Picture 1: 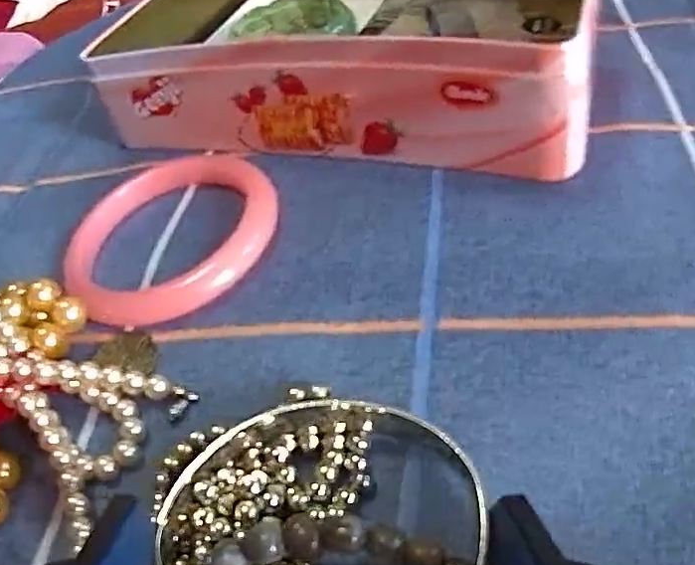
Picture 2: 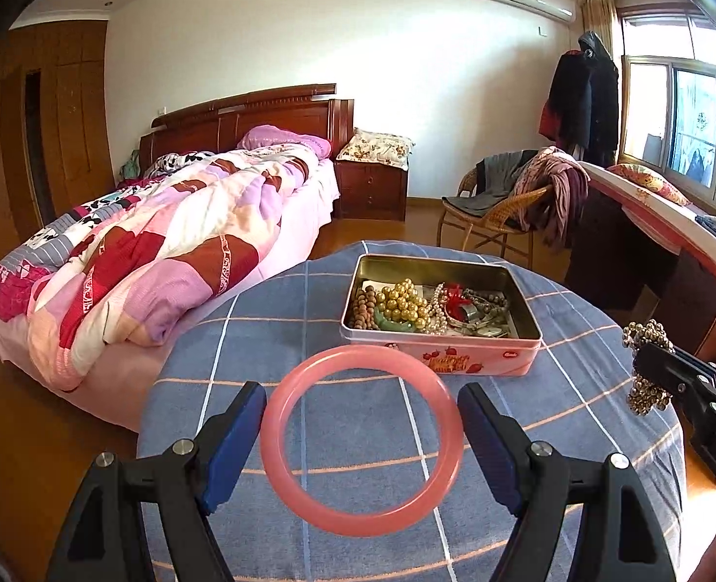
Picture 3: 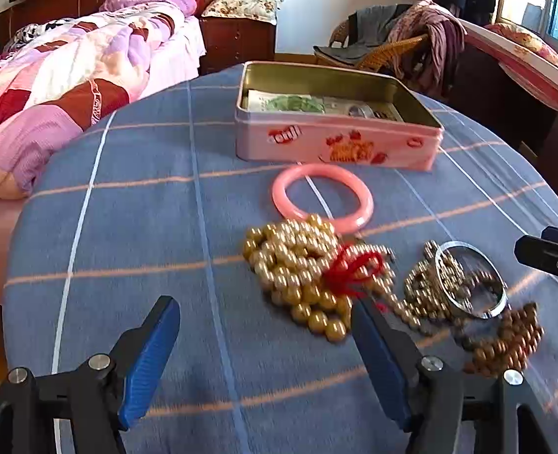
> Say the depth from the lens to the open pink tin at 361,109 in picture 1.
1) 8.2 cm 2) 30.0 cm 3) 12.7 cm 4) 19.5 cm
4) 19.5 cm
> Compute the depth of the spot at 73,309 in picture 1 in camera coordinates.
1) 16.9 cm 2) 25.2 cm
1) 16.9 cm
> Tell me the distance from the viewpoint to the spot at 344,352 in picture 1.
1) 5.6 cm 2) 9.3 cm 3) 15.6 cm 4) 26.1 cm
3) 15.6 cm
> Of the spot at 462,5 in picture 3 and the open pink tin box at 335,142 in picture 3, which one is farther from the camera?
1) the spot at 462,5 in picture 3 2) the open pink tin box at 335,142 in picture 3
1) the spot at 462,5 in picture 3
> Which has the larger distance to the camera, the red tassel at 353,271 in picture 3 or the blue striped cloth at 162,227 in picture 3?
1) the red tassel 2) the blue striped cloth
2) the blue striped cloth
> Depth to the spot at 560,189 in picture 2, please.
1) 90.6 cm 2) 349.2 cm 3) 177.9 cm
1) 90.6 cm
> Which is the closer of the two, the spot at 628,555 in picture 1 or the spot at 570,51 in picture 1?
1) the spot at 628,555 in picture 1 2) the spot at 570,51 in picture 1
1) the spot at 628,555 in picture 1
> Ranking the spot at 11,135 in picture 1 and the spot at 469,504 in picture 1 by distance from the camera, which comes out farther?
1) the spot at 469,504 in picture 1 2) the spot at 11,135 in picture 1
2) the spot at 11,135 in picture 1
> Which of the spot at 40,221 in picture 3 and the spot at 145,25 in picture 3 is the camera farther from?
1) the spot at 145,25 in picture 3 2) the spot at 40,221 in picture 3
1) the spot at 145,25 in picture 3
